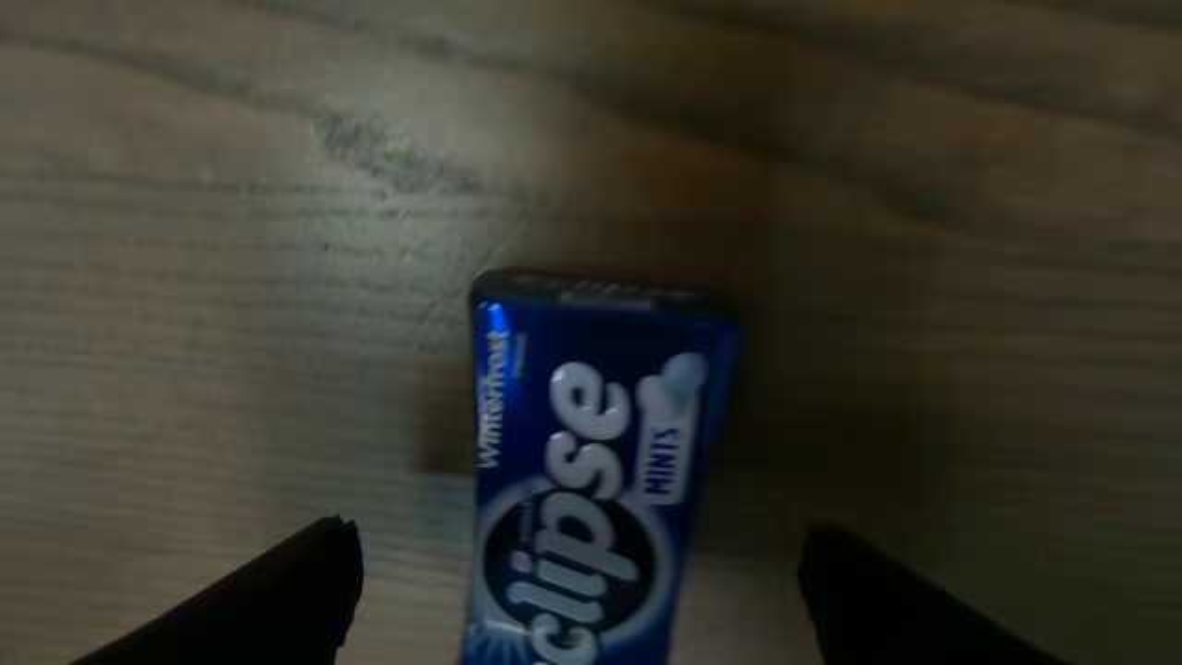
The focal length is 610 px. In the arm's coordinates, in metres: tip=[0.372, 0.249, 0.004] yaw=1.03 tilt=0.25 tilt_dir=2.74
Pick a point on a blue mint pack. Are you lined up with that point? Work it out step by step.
Blue mint pack: at (601, 460)
Where the gripper would land: (589, 523)
Error right in the image ≈ 0.001 m
Error up in the image ≈ 0.017 m
Image right, in the arm's axes = (cos(yaw), sin(yaw)) = (cos(1.03), sin(1.03)) = (0.515, 0.857)
Image up, in the arm's axes = (-sin(yaw), cos(yaw)) = (-0.857, 0.515)
Move = error right * image right + error up * image up = 0.001 * (0.515, 0.857) + 0.017 * (-0.857, 0.515) = (-0.014, 0.010) m
New position = tip + move = (0.372, 0.249) + (-0.014, 0.010) = (0.358, 0.259) m
Distance to move = sqrt((-0.014)^2 + 0.010^2) = 0.017 m
Lined up (within 0.02 m)? 0.017 < 0.02, so yes
